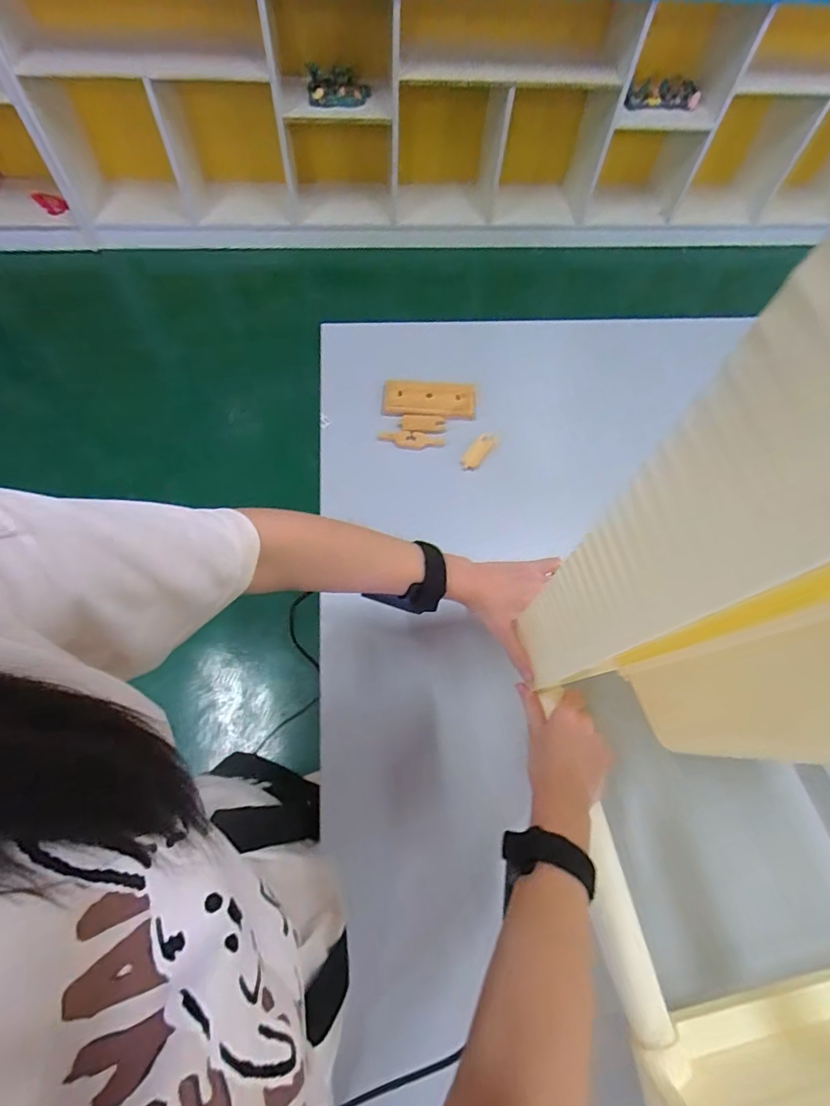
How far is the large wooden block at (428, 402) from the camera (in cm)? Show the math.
Edges: (382, 397), (476, 402)
True span ≈ 13.4 cm
Span in the image = √((476 - 382)² + (402 - 397)²) = 94 px
Focal length ≈ 490 px
Depth = focal length · true span / span in the image = 490 · 13.4 / 94 = 69.9 cm
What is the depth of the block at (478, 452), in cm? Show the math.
Edges: (492, 435), (463, 470)
True span ≈ 6.3 cm
Span in the image = √((492 - 463)² + (470 - 435)²) = 45 px
Depth = focal length · true span / span in the image = 490 · 6.3 / 45 = 68.6 cm
